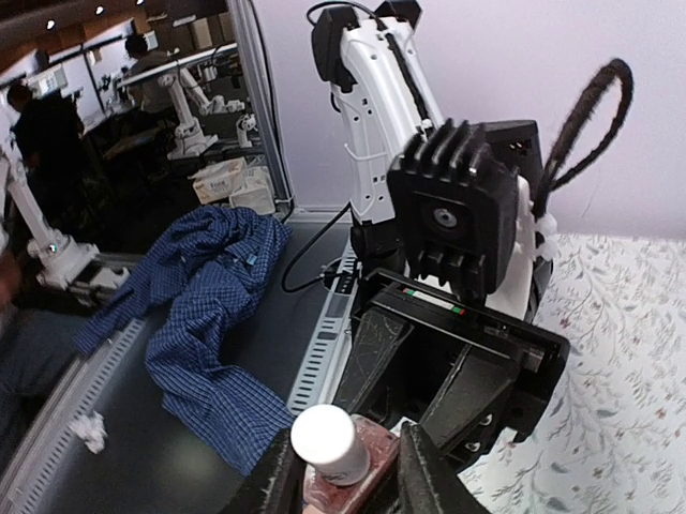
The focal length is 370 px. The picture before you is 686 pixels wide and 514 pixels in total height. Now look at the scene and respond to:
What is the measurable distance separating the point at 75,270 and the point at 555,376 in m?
0.98

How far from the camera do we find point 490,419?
4.84 inches

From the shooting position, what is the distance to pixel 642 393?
1.186ft

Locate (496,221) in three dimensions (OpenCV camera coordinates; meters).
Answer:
(0.040, -0.009, 0.089)

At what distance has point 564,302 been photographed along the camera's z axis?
515mm

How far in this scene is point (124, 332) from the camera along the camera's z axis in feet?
1.97

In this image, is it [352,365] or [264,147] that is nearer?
[352,365]

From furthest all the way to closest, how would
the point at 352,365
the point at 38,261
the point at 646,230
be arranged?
the point at 38,261, the point at 646,230, the point at 352,365

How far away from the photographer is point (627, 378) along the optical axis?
38.5 centimetres

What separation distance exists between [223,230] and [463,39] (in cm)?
57.6

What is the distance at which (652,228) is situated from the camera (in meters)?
0.63

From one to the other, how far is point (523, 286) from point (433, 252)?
0.175 ft

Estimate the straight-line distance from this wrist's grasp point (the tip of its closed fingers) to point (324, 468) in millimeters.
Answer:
16

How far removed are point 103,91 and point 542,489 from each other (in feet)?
14.66

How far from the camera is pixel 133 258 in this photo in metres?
0.75

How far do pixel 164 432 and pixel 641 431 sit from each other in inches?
25.53

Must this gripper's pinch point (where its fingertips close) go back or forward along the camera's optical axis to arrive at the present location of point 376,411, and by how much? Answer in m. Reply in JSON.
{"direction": "forward", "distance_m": 0.042}

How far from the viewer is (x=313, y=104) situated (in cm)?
66.9

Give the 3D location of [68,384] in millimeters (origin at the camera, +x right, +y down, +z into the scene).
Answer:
(-512, 240, 514)

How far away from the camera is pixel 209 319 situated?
47.5cm

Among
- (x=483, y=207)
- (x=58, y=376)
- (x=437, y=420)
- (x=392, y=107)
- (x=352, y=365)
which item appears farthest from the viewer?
(x=58, y=376)

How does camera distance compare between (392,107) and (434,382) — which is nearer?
(434,382)

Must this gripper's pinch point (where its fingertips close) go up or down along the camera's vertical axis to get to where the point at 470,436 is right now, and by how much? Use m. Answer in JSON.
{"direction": "down", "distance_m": 0.021}

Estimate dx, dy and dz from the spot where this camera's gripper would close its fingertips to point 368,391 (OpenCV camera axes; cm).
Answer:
(0.7, -0.3, 3.2)

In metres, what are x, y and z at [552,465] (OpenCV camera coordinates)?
(0.243, 0.246, 0.331)

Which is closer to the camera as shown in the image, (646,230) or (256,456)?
(256,456)

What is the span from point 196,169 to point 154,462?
3.395 ft
